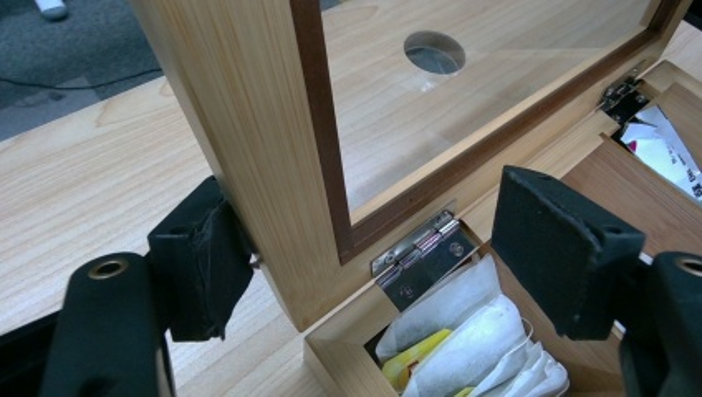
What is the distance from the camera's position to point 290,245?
81 millimetres

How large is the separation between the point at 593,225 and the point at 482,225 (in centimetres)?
6.9

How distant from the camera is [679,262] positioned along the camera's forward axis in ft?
0.17

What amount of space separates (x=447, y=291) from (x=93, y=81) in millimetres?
1276

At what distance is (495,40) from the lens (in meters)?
0.30

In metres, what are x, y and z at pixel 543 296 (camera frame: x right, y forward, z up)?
(0.038, 0.070, -0.019)

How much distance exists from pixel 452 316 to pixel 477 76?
20.4 cm

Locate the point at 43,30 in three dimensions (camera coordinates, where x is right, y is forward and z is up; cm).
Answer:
(-96.6, 112.7, 53.0)

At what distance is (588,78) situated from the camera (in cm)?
14.9

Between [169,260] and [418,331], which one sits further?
[418,331]

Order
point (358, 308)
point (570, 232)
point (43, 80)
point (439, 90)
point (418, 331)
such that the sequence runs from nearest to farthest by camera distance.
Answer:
point (570, 232)
point (358, 308)
point (418, 331)
point (439, 90)
point (43, 80)

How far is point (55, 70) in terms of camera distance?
105.7 centimetres

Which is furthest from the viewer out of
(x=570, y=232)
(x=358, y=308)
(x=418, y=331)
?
(x=418, y=331)

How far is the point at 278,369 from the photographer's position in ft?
0.54

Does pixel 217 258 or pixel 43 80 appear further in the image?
pixel 43 80

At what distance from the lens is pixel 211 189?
8.0cm

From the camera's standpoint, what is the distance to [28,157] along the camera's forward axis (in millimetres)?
199

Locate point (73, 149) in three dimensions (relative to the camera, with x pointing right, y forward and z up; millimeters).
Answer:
(-159, 205, 28)

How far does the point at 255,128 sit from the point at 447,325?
11.3cm

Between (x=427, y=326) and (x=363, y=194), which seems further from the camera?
(x=363, y=194)

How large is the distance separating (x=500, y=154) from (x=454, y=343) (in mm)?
70

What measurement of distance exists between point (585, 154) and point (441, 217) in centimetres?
7.7

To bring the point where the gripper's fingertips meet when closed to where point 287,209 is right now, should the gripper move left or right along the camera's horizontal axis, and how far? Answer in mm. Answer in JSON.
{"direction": "left", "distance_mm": 22}

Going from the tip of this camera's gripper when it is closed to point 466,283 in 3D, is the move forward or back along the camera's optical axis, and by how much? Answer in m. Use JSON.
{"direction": "forward", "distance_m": 0.024}

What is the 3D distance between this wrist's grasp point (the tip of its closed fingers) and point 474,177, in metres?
0.04

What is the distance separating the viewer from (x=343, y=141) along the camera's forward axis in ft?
0.75

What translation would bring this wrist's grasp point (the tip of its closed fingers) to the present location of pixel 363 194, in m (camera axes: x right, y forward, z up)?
(-0.002, 0.099, 0.009)
